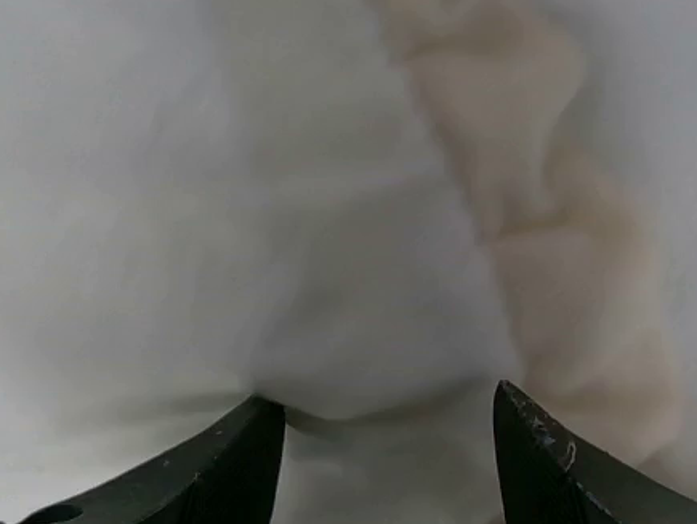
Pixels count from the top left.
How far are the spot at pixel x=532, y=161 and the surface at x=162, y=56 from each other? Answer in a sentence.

The distance is about 3.0 inches.

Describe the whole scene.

A close-up, slightly blurry view of soft, pale fabric, mostly white or grey with a wrinkled beige section on the right. Two dark gripper fingers come in from the bottom corners, with a fold in the pale cloth near the left fingertip.

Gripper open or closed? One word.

Open

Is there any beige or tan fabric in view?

Yes, a strip of beige, wrinkled fabric runs down the right side.

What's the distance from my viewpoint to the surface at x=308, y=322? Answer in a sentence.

The depth is 5.3 inches.

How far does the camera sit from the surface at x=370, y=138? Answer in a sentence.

The surface at x=370, y=138 sits about 5.2 inches away.

